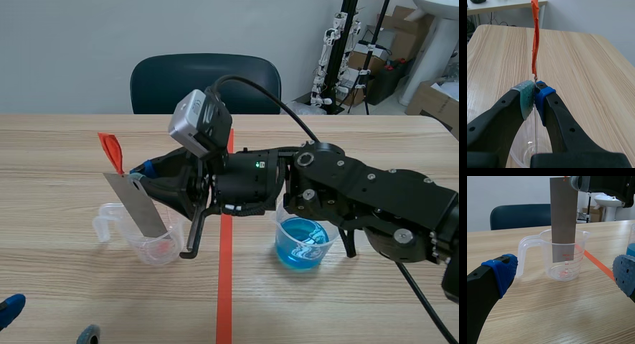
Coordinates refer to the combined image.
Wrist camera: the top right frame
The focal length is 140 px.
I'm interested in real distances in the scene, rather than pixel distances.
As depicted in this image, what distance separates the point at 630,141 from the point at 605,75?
223 mm

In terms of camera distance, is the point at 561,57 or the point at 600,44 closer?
the point at 561,57

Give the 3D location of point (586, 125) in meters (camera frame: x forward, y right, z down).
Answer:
(0.304, 0.077, 0.092)

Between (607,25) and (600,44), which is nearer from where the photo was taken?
(600,44)

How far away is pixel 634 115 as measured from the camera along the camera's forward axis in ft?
1.146

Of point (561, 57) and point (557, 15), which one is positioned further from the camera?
point (557, 15)

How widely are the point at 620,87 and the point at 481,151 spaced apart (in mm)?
435

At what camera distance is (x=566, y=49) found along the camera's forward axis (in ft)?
1.762

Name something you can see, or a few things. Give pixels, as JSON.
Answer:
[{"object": "tag", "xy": [535, 38]}, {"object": "plate", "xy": [535, 122]}]

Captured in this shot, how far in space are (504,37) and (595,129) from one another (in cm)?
45.5

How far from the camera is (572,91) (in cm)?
37.6

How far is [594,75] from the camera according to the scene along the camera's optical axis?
447 millimetres

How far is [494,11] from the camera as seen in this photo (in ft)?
2.558

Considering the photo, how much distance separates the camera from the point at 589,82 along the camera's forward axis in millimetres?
419

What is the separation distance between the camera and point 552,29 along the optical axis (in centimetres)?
114.7

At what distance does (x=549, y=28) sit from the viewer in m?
1.171

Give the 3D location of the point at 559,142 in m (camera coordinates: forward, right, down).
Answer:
(0.067, 0.004, 0.029)

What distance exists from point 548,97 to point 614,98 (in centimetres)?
33.8
